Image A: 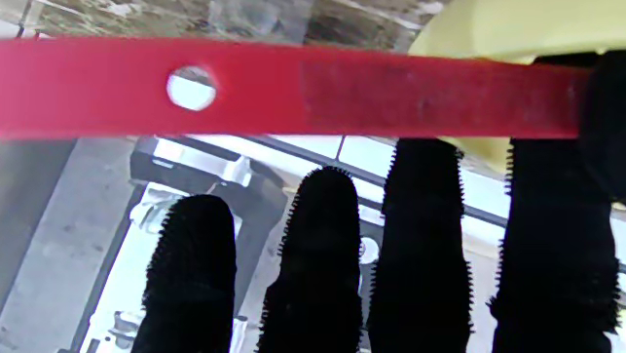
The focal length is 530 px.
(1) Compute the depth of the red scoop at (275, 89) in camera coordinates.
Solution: 8.0 centimetres.
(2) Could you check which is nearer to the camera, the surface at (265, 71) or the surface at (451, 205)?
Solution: The surface at (265, 71).
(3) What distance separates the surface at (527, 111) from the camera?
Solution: 9.1 centimetres.
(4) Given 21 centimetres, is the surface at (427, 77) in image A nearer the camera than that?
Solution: Yes.
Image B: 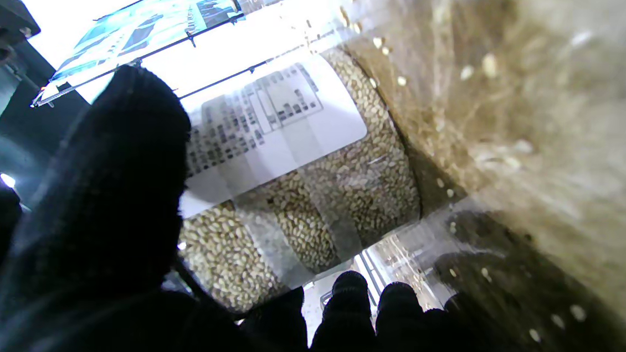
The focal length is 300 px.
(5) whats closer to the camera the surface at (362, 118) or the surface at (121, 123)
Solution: The surface at (121, 123).
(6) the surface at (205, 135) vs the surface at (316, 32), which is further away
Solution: The surface at (316, 32).
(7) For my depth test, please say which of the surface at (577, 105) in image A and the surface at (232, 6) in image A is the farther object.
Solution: The surface at (232, 6) in image A.
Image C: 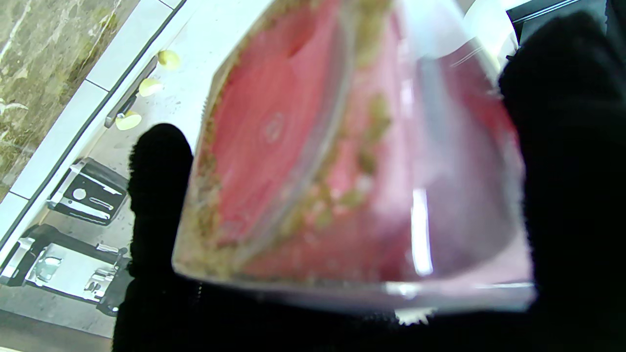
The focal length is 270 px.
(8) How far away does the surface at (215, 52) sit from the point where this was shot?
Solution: 62.1 centimetres.
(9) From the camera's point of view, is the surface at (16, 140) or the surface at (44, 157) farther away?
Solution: The surface at (44, 157).
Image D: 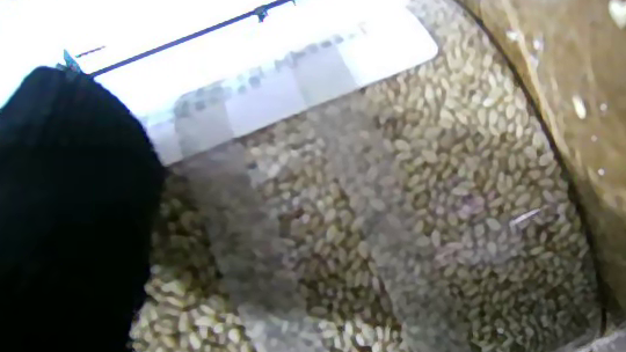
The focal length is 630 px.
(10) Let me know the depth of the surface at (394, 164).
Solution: 9.9 centimetres.
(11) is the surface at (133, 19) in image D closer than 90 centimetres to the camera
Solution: No.
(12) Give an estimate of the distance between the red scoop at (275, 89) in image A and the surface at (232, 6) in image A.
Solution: 14.4 centimetres.
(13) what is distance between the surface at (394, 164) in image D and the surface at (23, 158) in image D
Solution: 4.9 centimetres.
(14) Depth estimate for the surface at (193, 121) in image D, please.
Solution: 10.7 centimetres.
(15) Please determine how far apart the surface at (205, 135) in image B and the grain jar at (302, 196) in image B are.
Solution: 3.5 centimetres.
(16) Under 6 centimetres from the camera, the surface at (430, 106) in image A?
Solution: No.
